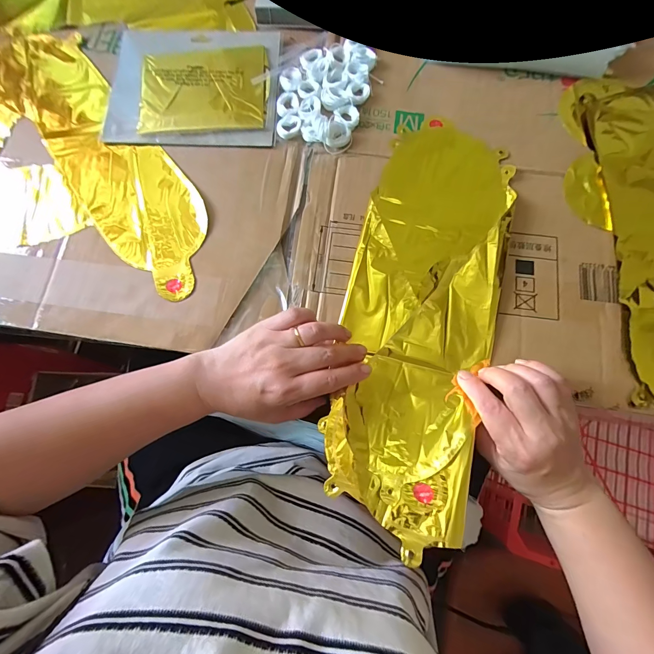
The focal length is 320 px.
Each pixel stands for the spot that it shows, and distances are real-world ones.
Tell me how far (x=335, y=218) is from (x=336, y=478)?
0.26 meters

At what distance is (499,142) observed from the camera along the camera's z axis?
1.221 feet

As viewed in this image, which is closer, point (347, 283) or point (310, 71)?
point (347, 283)

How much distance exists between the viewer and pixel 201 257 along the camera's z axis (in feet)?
1.11

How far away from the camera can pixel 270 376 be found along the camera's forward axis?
0.26 metres

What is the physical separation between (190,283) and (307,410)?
6.93 inches

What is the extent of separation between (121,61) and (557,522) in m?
0.69

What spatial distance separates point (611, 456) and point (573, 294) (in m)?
0.56

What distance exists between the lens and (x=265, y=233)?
13.65 inches

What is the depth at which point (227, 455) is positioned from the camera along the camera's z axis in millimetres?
402

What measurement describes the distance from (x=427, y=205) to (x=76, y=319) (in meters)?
0.38

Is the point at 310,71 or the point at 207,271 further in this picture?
the point at 310,71

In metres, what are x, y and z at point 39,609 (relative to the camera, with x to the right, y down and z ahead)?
(-0.149, 0.146, 0.168)

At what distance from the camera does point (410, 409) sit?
0.977 feet

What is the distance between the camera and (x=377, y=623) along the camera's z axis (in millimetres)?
185

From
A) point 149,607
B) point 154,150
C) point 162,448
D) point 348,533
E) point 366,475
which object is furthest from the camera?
point 162,448

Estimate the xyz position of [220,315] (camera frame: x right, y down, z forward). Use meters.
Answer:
(-0.106, -0.011, 0.322)

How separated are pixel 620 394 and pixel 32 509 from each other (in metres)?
0.51

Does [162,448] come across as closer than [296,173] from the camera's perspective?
No

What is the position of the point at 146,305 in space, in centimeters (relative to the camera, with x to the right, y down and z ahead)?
(-18.3, -2.2, 32.8)

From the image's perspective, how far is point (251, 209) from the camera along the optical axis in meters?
0.35

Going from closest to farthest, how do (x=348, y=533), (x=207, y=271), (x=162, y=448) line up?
1. (x=348, y=533)
2. (x=207, y=271)
3. (x=162, y=448)

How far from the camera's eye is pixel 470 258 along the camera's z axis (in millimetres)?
325
